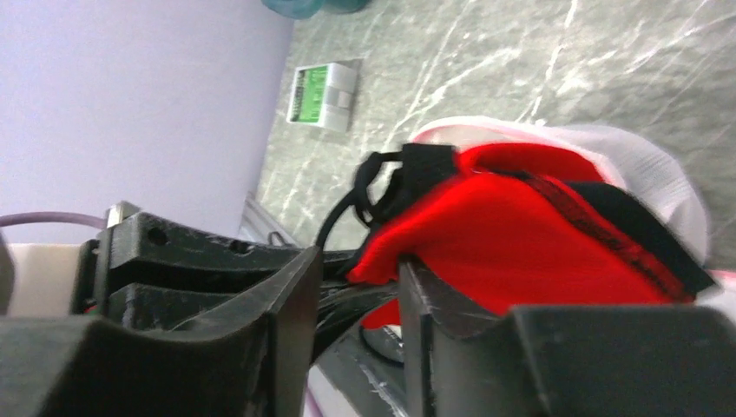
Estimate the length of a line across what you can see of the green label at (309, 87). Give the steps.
Actual span ≈ 7.6 cm
Opposite edges: (305, 122), (312, 67)
Span in pixels = √((312 - 305)² + (122 - 67)²) = 55 px
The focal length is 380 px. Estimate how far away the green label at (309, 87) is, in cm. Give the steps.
Distance from the camera = focal length × actual span / span in pixels = 380 × 7.6 / 55 = 52.5 cm
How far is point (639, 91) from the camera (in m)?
0.26
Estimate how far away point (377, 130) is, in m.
0.47
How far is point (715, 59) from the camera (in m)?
0.23
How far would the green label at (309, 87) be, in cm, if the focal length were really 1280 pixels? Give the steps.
Distance from the camera = focal length × actual span / span in pixels = 1280 × 7.6 / 55 = 176.9 cm
